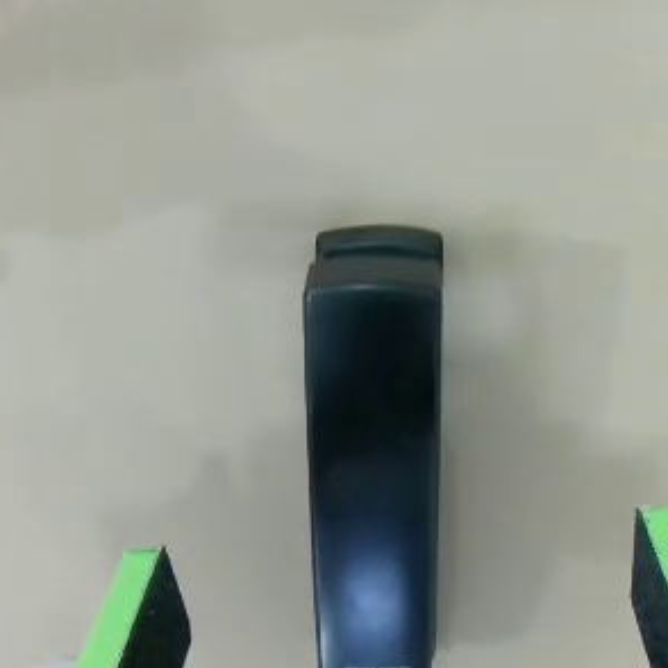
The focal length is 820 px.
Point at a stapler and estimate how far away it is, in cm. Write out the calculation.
Location: (376, 466)
Edge pixels: (310, 465), (439, 465)
Span in pixels = 439 - 310 = 129 px
Physical span ≈ 2.7 cm
Distance = focal length * physical span / span in pixels = 820 * 2.7 / 129 = 17.2 cm
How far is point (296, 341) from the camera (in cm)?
21.8
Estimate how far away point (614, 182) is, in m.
0.209
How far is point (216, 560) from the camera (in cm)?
22.6
